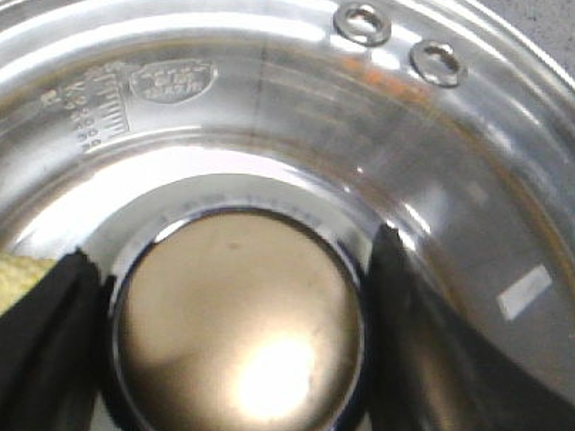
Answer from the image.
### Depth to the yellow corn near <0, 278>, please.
Around 21.8 centimeters

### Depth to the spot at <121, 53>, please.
Around 20.4 centimeters

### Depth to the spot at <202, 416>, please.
Around 10.4 centimeters

